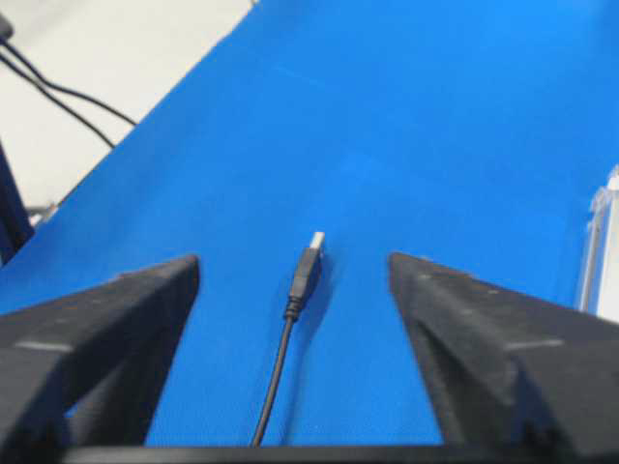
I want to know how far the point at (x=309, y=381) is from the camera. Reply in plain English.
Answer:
From the viewpoint of this photo, the point at (x=309, y=381) is 26.3 cm away.
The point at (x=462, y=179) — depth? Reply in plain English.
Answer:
The point at (x=462, y=179) appears at a camera distance of 35.3 cm.
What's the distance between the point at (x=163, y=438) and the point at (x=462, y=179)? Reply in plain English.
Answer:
As the crow flies, the point at (x=163, y=438) to the point at (x=462, y=179) is 21.1 cm.
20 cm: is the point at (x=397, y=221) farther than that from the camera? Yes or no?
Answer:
yes
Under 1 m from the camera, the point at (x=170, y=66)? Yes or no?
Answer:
yes
